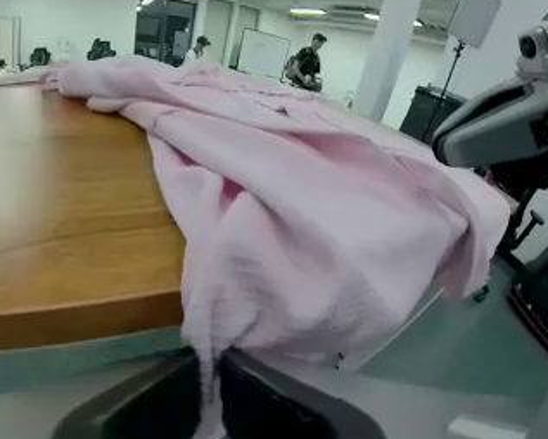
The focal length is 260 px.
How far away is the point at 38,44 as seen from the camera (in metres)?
3.530

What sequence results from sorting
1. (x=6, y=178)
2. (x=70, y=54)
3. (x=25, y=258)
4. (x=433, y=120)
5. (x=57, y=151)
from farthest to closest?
(x=70, y=54), (x=433, y=120), (x=57, y=151), (x=6, y=178), (x=25, y=258)

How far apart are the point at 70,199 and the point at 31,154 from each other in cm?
7.5

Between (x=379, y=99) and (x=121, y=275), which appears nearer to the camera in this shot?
(x=121, y=275)

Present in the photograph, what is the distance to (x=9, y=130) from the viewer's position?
0.155m

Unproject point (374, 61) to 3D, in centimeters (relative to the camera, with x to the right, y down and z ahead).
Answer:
(94.8, -138.0, 216.1)

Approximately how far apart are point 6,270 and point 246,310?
0.359 ft

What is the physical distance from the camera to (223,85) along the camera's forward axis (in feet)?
1.627

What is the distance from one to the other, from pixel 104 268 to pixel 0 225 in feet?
0.214

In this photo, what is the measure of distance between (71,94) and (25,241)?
1.018 ft

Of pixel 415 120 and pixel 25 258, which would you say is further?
pixel 415 120

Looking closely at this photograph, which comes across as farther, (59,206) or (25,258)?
(59,206)

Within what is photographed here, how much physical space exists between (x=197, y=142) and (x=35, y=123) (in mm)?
189

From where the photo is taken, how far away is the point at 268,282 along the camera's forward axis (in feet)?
0.368

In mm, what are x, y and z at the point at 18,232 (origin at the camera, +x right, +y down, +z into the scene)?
(-119, 6, 86)

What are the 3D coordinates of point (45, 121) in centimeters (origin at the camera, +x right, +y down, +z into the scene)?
(-22.0, -10.2, 18.6)

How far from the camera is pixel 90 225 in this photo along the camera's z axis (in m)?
0.105

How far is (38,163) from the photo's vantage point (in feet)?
0.412

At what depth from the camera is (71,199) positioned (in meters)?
0.113

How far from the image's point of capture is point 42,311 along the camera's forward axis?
2.88 inches

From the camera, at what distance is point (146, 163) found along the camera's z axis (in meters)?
0.163

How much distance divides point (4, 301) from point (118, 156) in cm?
13.1

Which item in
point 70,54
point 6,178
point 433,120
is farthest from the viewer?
point 70,54
